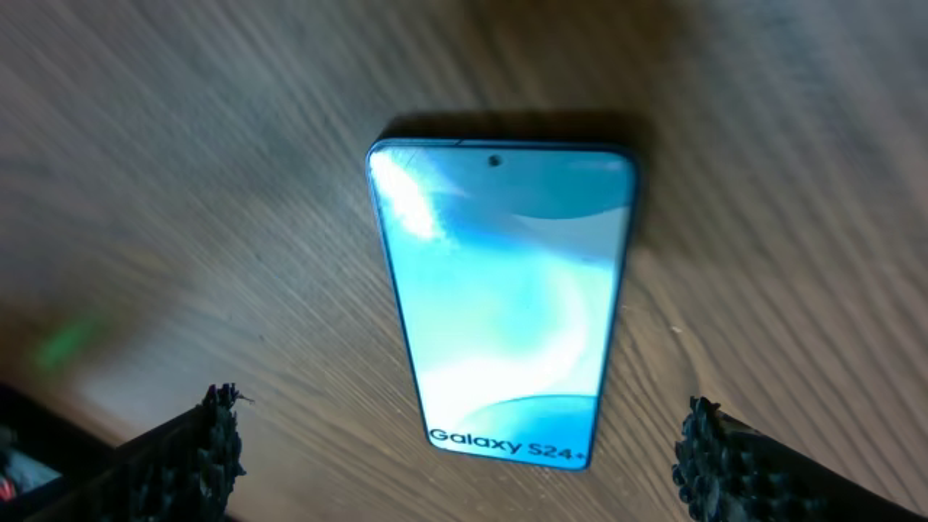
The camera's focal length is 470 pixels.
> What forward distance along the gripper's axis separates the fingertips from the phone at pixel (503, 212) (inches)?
2.3 inches
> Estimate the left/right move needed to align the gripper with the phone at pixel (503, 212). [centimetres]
right: 1.2 centimetres
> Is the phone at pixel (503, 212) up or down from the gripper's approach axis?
up
